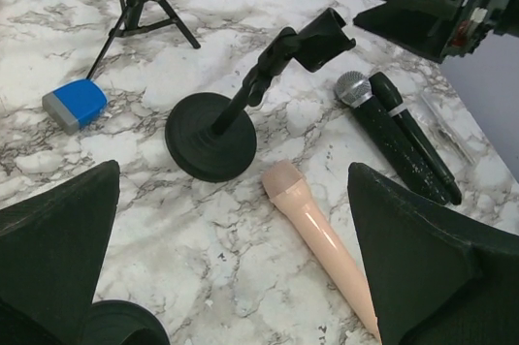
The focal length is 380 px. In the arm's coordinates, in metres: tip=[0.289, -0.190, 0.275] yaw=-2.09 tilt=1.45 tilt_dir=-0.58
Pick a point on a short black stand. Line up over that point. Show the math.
Short black stand: at (211, 142)
Where the gripper would land: (126, 280)
Gap right in the picture ≈ 0.068 m
Gap up in the picture ≈ 0.149 m
Picture right, in the arm's axes = (cos(yaw), sin(yaw)) = (cos(-2.09), sin(-2.09)) = (-0.496, -0.868)
Picture up, in the arm's axes = (-sin(yaw), cos(yaw)) = (0.868, -0.496)
Move = gap right × picture right + gap up × picture up = 0.068 × (-0.496, -0.868) + 0.149 × (0.868, -0.496) = (0.096, -0.133) m
Target = tip + move = (0.289, -0.190) + (0.096, -0.133) = (0.385, -0.323) m
Distance to move = √(0.096² + (-0.133)²) = 0.164 m
Lined up before the move (within 0.02 m)? 0.164 ≥ 0.02, so no
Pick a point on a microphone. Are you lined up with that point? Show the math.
Microphone: at (354, 91)
Where the gripper would land: (126, 280)
Gap right in the picture ≈ 0.271 m
Gap up in the picture ≈ 0.268 m
Picture right, in the arm's axes = (cos(yaw), sin(yaw)) = (cos(-2.09), sin(-2.09)) = (-0.496, -0.868)
Picture up, in the arm's axes = (-sin(yaw), cos(yaw)) = (0.868, -0.496)
Move = gap right × picture right + gap up × picture up = 0.271 × (-0.496, -0.868) + 0.268 × (0.868, -0.496) = (0.098, -0.368) m
Target = tip + move = (0.289, -0.190) + (0.098, -0.368) = (0.387, -0.558) m
Distance to move = √(0.098² + (-0.368)²) = 0.381 m
Lined up (within 0.02 m)? 0.381 ≥ 0.02, so no
